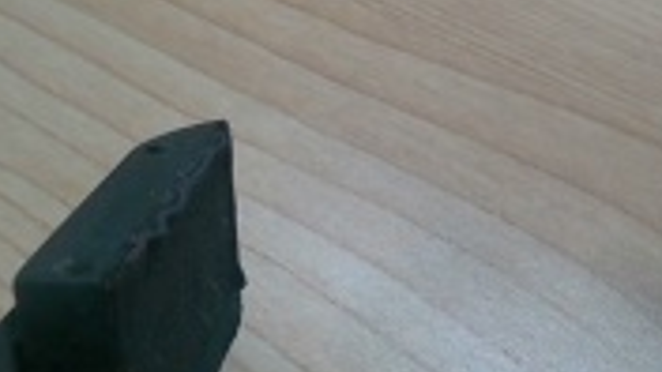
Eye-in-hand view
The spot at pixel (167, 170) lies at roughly 3in from the camera.
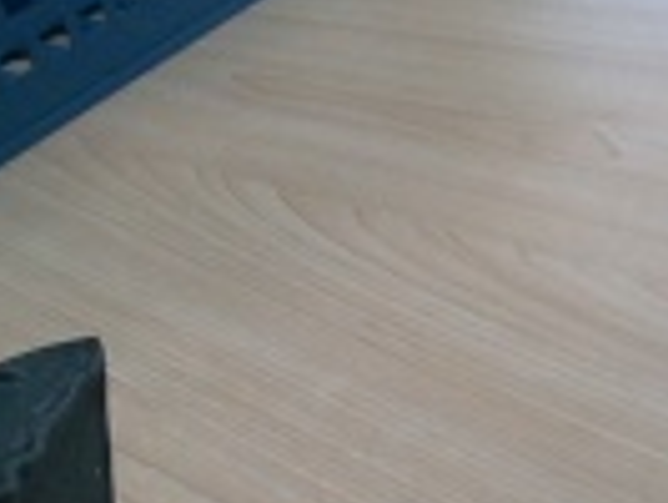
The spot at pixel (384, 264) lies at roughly 11in from the camera.
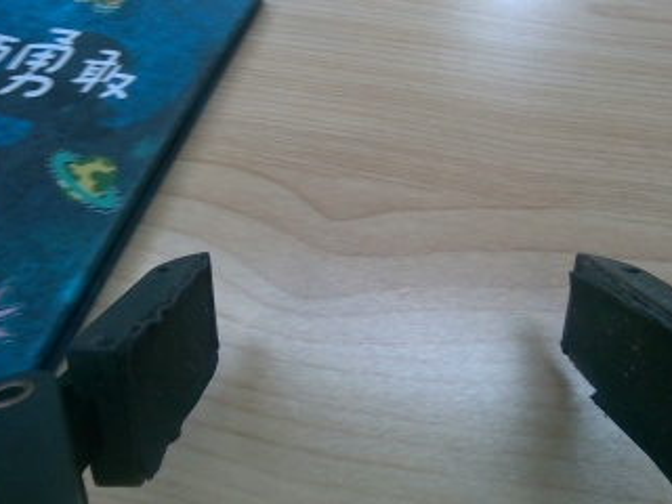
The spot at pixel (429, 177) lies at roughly 5in from the camera.
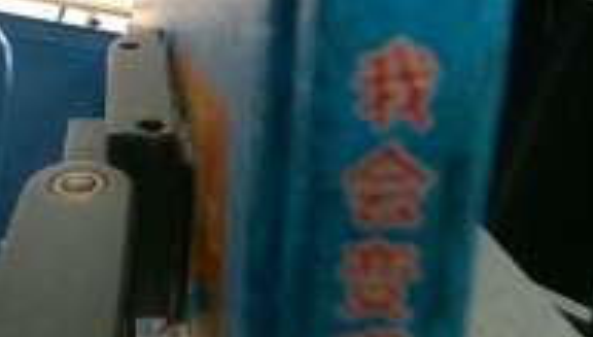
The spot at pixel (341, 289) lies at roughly 2in from the camera.
